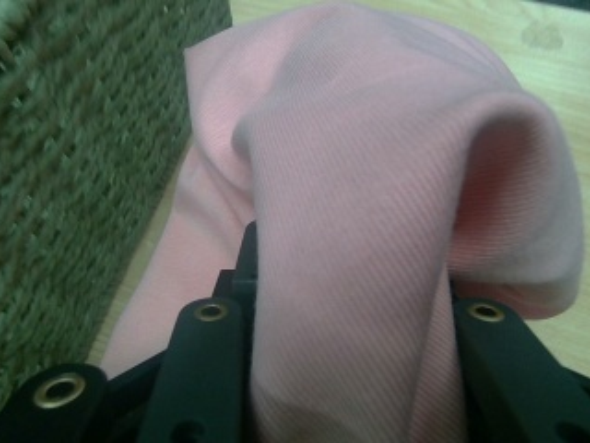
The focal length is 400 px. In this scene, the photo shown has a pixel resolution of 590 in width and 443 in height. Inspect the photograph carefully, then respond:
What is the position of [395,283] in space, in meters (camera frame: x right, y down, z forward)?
(0.016, 0.010, 0.063)

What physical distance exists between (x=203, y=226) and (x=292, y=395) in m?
0.103

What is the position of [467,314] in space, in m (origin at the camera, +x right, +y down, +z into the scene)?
(0.032, 0.018, 0.076)

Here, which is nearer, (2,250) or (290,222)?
(290,222)

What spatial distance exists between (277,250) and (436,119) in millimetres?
35

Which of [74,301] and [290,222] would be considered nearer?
[290,222]

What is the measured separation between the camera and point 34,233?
0.123 m

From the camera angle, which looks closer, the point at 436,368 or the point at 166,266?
the point at 436,368

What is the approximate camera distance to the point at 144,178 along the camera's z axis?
0.182 m

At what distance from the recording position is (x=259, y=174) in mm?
79

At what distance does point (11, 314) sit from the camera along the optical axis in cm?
12.0

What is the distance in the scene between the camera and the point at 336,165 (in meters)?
0.072

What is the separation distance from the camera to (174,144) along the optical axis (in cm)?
20.3

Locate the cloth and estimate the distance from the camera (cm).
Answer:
(395, 165), 6.6 cm

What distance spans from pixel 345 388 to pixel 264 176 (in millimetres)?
40

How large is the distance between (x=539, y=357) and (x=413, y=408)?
0.071 ft

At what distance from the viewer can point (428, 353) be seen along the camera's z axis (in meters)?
0.070

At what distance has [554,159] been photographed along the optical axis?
0.073 meters
